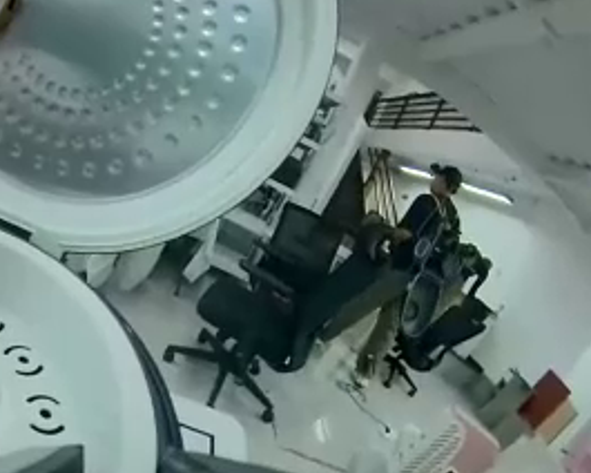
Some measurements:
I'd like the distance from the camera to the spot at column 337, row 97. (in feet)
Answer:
10.5
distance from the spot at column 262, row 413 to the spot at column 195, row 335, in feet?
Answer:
2.2
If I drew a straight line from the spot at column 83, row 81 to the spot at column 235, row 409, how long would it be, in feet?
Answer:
6.0
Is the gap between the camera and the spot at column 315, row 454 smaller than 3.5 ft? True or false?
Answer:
false
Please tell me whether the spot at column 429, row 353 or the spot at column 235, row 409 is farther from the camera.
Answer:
spot at column 429, row 353
